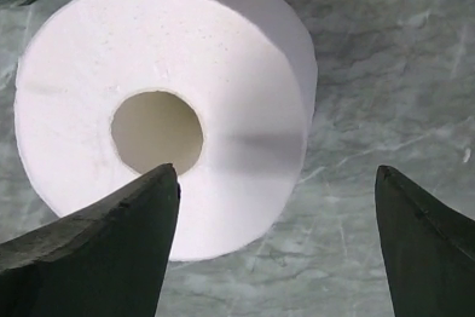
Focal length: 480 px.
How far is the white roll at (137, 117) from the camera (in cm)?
17.7
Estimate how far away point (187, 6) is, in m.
0.16
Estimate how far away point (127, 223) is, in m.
0.10
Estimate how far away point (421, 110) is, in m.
0.27
